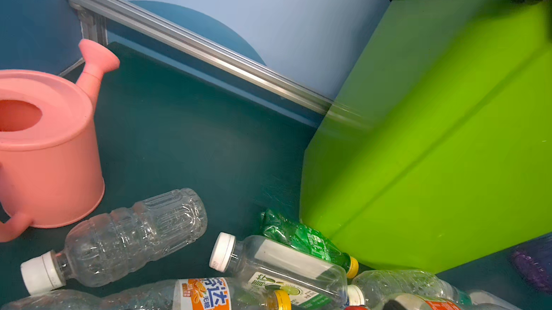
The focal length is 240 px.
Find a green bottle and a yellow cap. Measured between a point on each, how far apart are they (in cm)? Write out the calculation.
Green bottle: pixel (289, 233), depth ≈ 30.5 cm
Yellow cap: pixel (282, 296), depth ≈ 26.1 cm
Difference across the image ≈ 5.7 cm
Depth difference = 30.5 − 26.1 = 4.4 cm
Straight-line distance = √(difference across the image² + depth difference²) = √(5.7² + 4.4²) = 7.2 cm
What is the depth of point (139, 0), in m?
0.45
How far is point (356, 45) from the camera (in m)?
0.45
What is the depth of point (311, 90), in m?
0.49
